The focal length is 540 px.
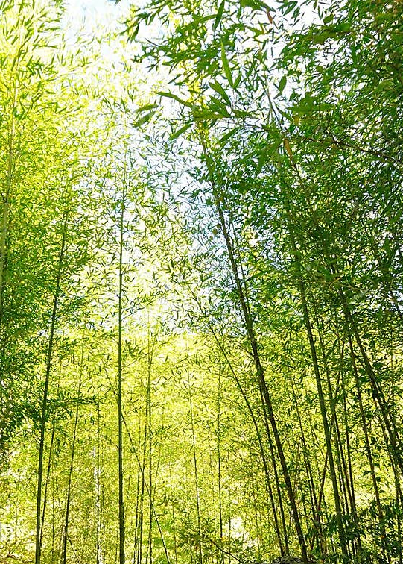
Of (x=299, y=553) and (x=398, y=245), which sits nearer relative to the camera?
(x=398, y=245)

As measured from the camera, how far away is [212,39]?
8.66 ft

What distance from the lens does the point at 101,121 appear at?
16.5 feet

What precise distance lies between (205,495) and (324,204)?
229 inches

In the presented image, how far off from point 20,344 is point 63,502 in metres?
4.60

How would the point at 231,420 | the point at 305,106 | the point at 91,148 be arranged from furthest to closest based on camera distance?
the point at 231,420 > the point at 91,148 > the point at 305,106

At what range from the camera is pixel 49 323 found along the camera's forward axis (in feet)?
15.9

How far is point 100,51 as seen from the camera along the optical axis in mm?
4530

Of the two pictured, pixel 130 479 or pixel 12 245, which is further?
pixel 130 479

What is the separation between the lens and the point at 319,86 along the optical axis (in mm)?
2839

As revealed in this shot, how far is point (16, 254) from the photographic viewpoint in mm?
3720

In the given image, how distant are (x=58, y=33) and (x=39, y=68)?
28 cm

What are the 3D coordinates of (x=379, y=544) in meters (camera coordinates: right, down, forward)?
(1.04, 1.53, 3.14)

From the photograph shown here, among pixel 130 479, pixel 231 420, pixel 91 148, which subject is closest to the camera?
pixel 91 148

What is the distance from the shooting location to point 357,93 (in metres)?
2.92

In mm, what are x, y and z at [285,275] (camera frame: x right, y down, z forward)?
(516, -33, 3413)

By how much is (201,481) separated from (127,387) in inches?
84.2

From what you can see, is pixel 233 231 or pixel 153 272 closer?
pixel 233 231

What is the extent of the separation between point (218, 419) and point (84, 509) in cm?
371

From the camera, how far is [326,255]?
10.1 feet

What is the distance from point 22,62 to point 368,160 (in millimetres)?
2084

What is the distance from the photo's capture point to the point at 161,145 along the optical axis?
456cm

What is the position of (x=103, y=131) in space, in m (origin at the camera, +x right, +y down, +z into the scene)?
(-0.89, -1.35, 4.99)
